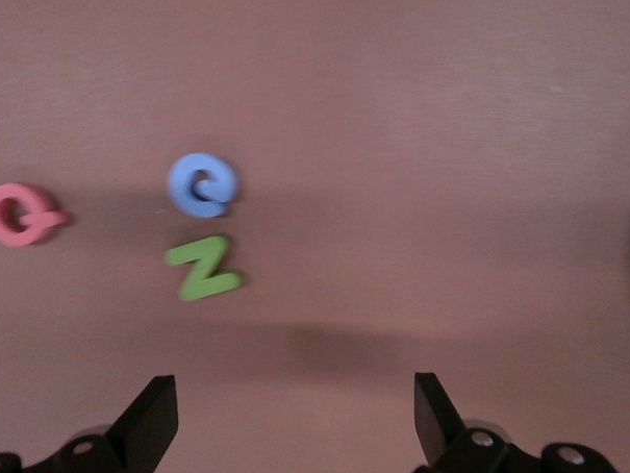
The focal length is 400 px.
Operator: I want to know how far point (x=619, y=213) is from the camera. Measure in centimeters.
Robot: 20.1 centimeters
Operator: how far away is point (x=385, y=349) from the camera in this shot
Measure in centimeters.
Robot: 22.1 centimeters
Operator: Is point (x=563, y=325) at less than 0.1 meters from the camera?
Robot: No
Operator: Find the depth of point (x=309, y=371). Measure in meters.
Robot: 0.226 meters
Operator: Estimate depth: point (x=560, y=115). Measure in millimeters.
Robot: 194 millimeters
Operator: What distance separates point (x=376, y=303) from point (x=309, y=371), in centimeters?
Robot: 5.4 centimeters
